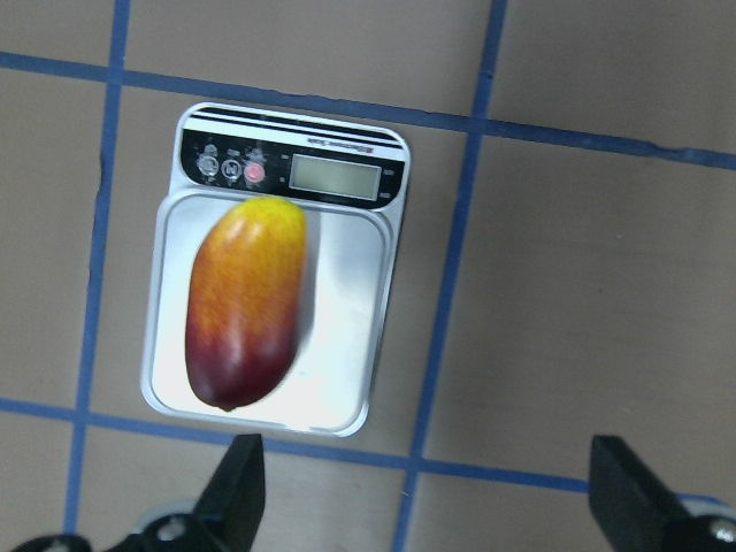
Guess how far the spot at pixel x=442, y=323 is from the lens. Report lengths in millimeters. Reply in plain English. -> It's 375 mm away.
Is the spot at pixel x=163, y=315 nearer than 300 mm to the camera or not? (yes/no) -> No.
Check whether the distance from the camera to the spot at pixel x=538, y=478 exceeds 900 mm. (yes/no) -> No.
